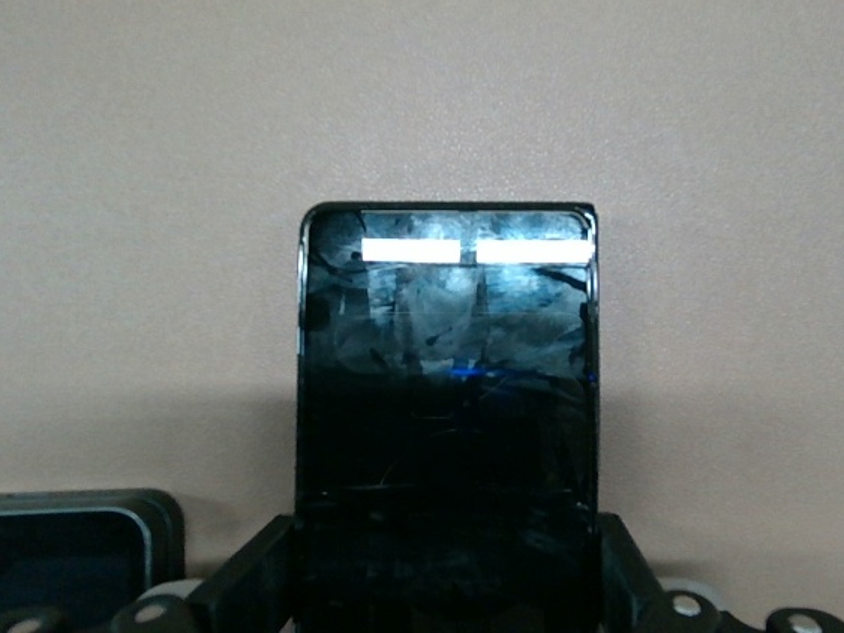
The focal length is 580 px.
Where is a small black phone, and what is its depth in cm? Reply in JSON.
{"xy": [445, 477], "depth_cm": 12.5}
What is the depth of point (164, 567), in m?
0.136
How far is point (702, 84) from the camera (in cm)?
14.9
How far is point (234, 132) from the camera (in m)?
0.146
